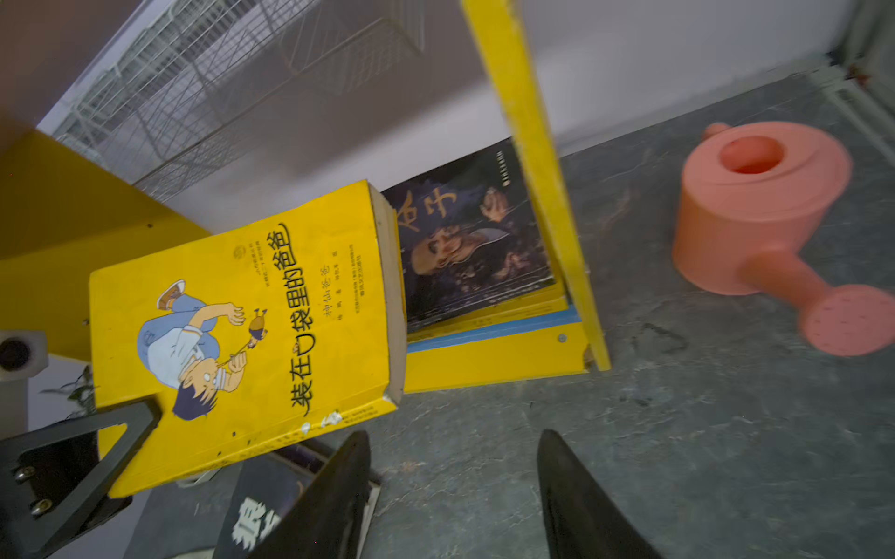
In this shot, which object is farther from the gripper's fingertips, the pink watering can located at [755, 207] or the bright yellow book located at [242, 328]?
pink watering can
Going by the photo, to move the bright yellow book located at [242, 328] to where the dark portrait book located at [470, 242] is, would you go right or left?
right
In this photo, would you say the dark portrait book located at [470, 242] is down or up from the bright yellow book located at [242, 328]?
up
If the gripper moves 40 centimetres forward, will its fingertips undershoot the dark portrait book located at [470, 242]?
No.
